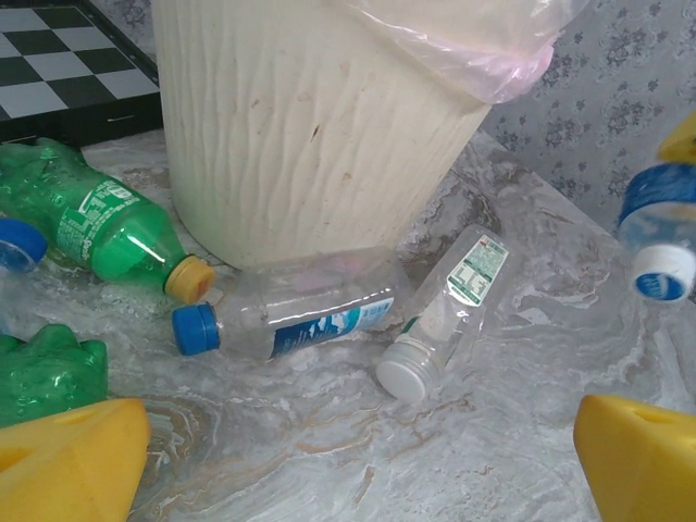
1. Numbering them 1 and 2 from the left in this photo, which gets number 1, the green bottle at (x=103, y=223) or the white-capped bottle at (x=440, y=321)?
the green bottle
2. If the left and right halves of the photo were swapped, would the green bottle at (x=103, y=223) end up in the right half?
yes
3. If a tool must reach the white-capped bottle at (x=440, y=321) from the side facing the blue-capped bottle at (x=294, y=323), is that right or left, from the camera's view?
left
